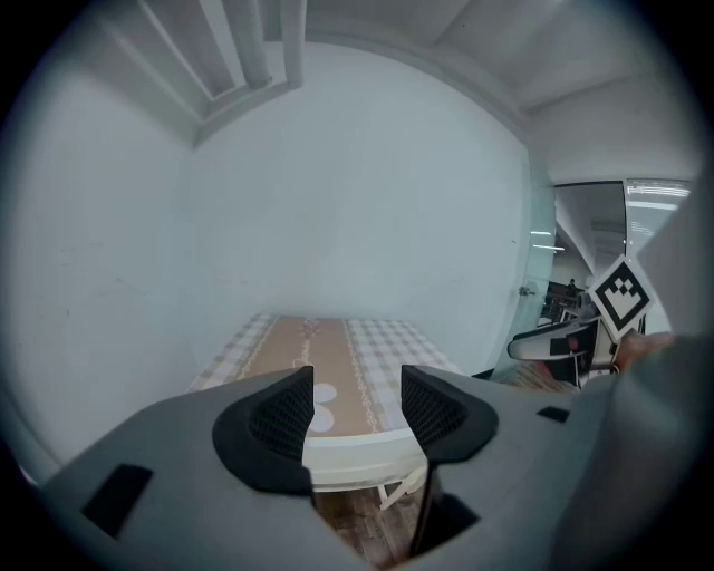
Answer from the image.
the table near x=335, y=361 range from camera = 0.484 metres
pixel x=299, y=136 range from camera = 0.641 metres
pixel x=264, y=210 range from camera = 0.692 metres
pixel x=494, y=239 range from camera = 1.063 metres
